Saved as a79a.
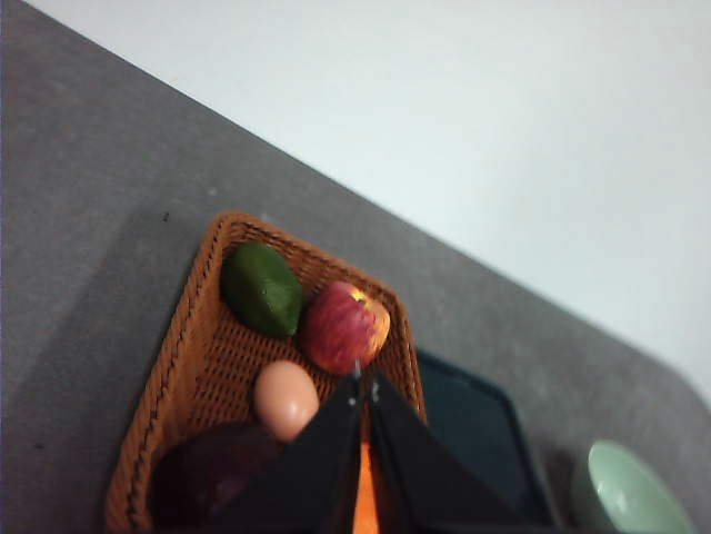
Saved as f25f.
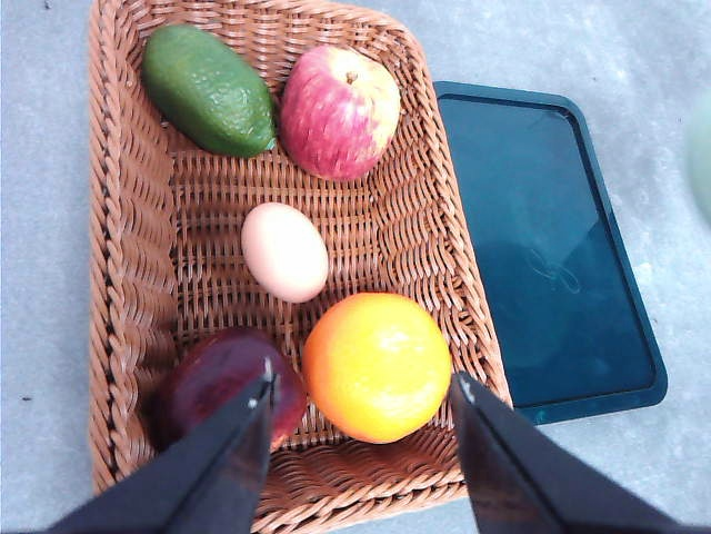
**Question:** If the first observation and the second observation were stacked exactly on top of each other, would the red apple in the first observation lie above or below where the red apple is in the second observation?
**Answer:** below

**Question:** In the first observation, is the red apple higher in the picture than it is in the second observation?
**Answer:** no

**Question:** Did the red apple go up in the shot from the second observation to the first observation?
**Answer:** no

